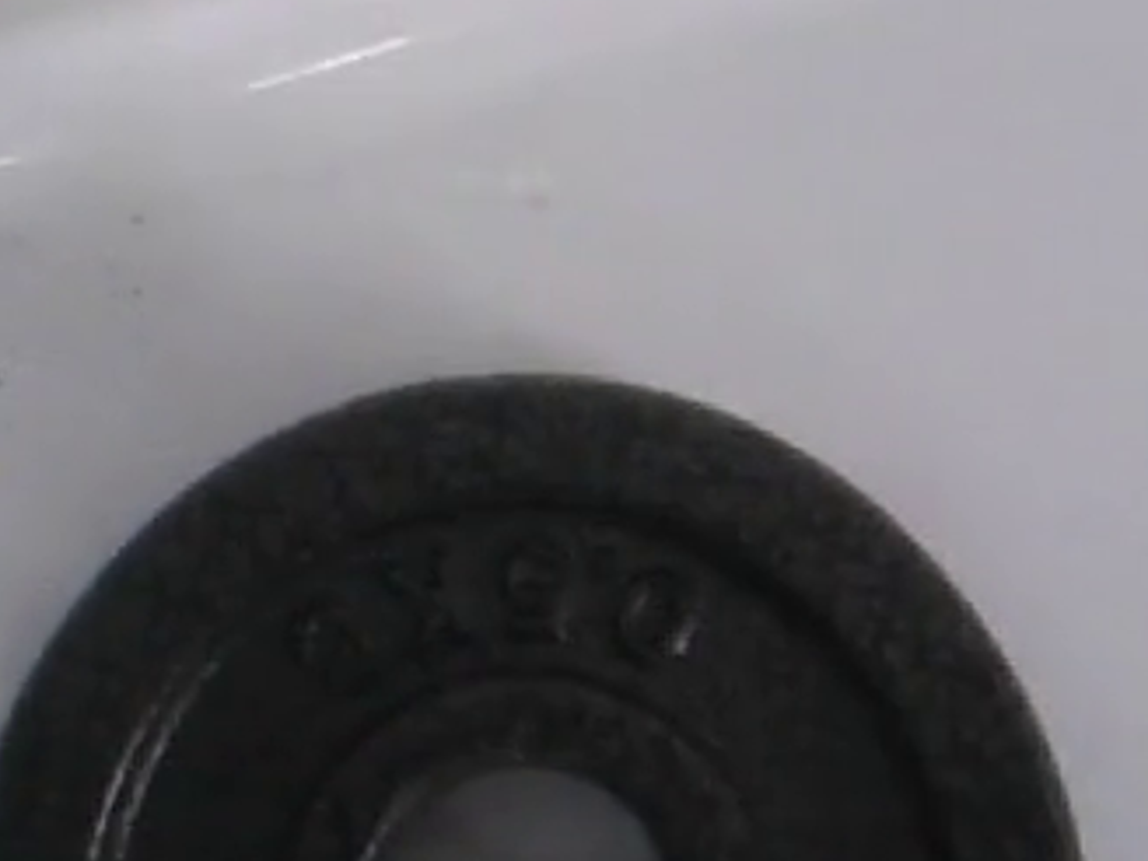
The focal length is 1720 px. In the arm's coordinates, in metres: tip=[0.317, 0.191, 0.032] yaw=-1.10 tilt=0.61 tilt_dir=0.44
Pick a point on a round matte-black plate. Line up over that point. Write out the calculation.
Round matte-black plate: at (848, 729)
Where the gripper would land: (551, 781)
Offset right in the picture ≈ 0.025 m
Offset up in the picture ≈ 0.004 m
Picture right, in the arm's axes = (cos(yaw), sin(yaw)) = (cos(-1.10), sin(-1.10)) = (0.454, -0.891)
Picture up, in the arm's axes = (-sin(yaw), cos(yaw)) = (0.891, 0.454)
Move = offset right × picture right + offset up × picture up = 0.025 × (0.454, -0.891) + 0.004 × (0.891, 0.454) = (0.015, -0.020) m
Target = tip + move = (0.317, 0.191) + (0.015, -0.020) = (0.332, 0.171) m
Distance to move = √(0.015² + (-0.020)²) = 0.025 m
Lined up to begin with (within 0.02 m)? 0.025 ≥ 0.02, so no
